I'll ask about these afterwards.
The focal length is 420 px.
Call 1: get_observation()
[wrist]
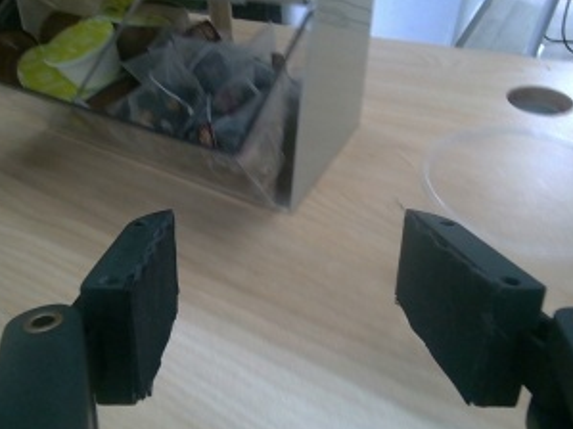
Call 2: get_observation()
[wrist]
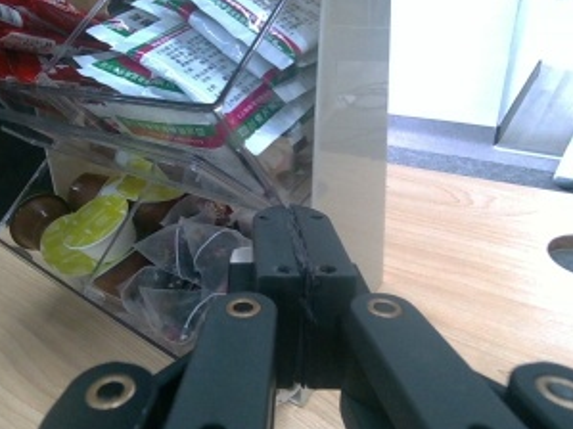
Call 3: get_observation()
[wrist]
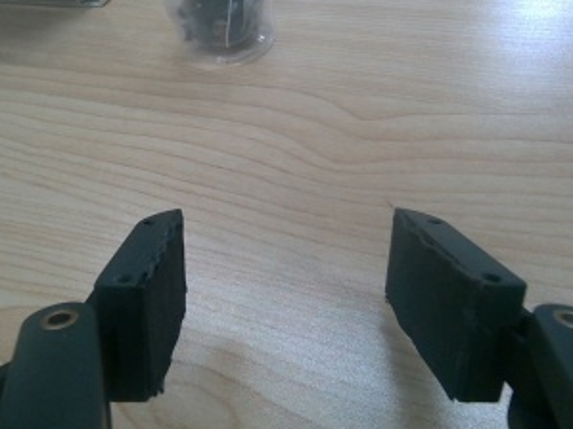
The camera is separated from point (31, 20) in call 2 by 212 millimeters.
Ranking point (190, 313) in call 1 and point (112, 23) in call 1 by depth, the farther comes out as point (112, 23) in call 1.
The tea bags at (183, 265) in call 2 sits 282 millimeters from the camera.
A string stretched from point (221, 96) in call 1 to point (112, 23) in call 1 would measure 108 millimeters.
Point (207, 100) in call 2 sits 170 millimeters from the camera.
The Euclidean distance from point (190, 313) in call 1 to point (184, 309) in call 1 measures 4 millimeters.
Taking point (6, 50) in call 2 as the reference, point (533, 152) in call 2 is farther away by 1362 millimeters.
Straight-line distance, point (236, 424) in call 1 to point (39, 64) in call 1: 270 millimeters.
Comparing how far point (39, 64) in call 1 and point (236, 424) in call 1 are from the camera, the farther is point (39, 64) in call 1.
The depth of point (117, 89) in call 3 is 204 millimeters.
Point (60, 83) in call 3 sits 215 millimeters from the camera.
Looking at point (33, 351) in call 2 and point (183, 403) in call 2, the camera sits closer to point (183, 403) in call 2.
